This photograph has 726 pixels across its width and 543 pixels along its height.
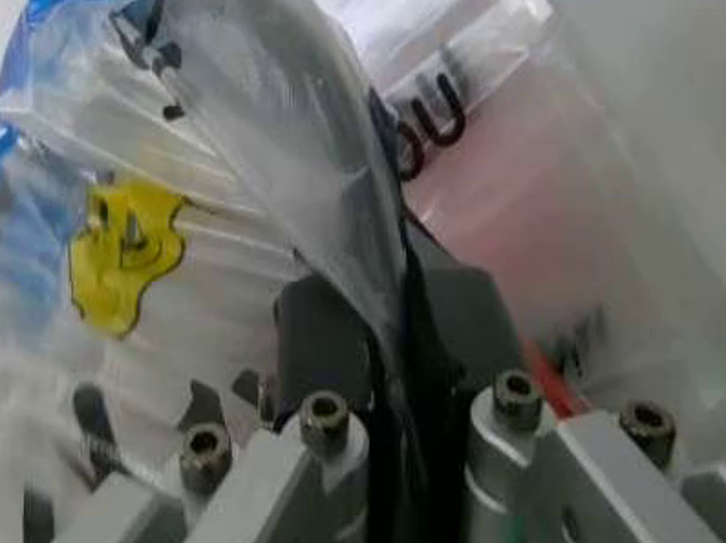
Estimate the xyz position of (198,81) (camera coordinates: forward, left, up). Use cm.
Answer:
(13.8, 3.9, 3.4)

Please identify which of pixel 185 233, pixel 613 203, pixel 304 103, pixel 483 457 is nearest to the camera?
pixel 483 457

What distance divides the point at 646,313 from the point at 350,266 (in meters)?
0.277

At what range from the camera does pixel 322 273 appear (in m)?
0.119

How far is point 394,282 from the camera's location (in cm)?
11.9

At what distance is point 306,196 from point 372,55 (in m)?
0.242

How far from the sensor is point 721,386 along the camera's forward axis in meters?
0.341

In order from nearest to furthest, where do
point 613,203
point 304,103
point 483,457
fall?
1. point 483,457
2. point 304,103
3. point 613,203

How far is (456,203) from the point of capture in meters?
0.358

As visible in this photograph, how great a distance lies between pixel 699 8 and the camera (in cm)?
35.8

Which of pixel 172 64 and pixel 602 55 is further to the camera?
pixel 602 55

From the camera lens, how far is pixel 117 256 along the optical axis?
16.1 cm

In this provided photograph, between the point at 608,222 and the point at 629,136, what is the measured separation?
0.065 m

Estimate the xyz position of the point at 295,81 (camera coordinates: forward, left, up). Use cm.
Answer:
(13.0, 1.5, 3.2)

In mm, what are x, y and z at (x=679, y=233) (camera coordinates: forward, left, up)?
(330, -167, 16)

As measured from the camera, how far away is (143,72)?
0.155 metres

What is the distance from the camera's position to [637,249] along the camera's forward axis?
1.104 feet

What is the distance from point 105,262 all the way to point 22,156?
0.139 ft

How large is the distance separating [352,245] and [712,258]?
1.133ft

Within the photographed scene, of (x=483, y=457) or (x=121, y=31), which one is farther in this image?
(x=121, y=31)

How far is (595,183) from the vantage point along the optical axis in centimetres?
33.2

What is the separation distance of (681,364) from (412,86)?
0.189 meters

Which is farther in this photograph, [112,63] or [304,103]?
[112,63]
